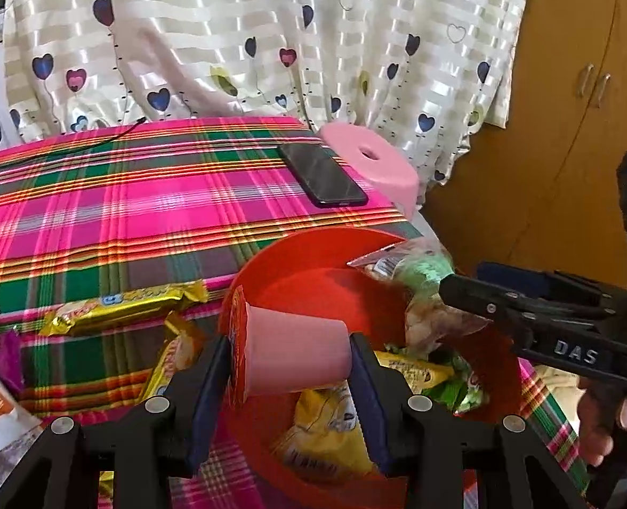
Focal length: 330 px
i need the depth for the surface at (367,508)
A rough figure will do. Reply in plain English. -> The surface at (367,508) is at a depth of 5 inches.
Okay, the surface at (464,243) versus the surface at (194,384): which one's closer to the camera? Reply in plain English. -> Looking at the surface at (464,243) and the surface at (194,384), what sits nearer the lens is the surface at (194,384).
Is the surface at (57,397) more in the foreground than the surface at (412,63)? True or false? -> True.
